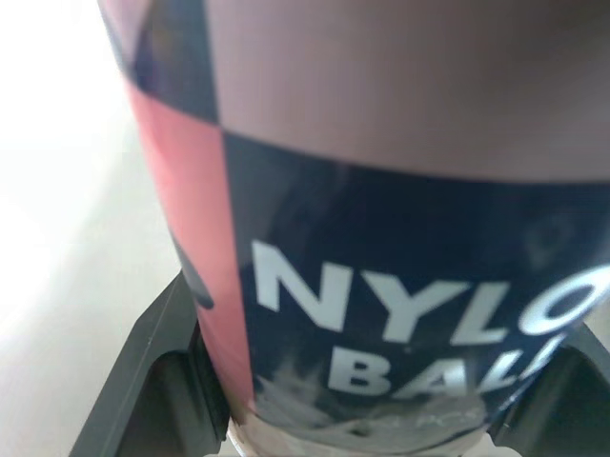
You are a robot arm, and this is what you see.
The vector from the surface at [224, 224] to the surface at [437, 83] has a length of 2.8 cm.
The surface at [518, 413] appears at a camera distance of 6.4 cm.
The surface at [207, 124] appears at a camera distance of 4.0 cm.
